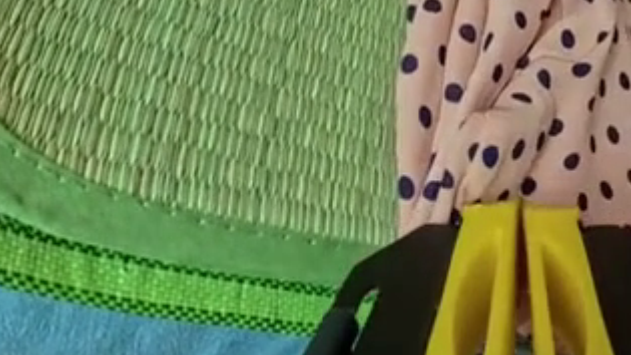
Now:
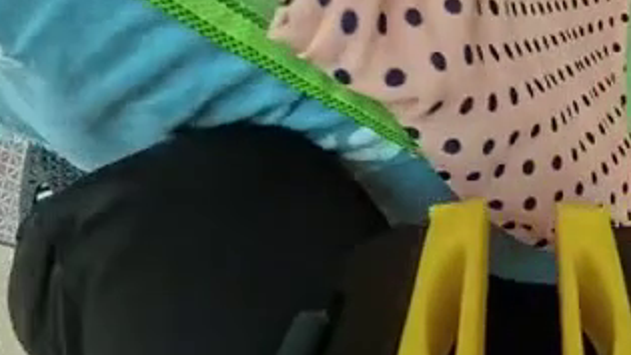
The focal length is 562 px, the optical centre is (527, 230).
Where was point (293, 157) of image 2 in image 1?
out of view
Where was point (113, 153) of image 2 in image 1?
out of view
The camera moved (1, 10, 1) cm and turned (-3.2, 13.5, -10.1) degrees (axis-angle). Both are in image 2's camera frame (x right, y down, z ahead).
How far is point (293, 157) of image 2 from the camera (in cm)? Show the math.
In image 1: out of view, so can't triangulate
Depth ≈ 28.6 cm
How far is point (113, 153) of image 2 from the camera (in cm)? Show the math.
In image 1: out of view, so can't triangulate
Depth ≈ 28.7 cm
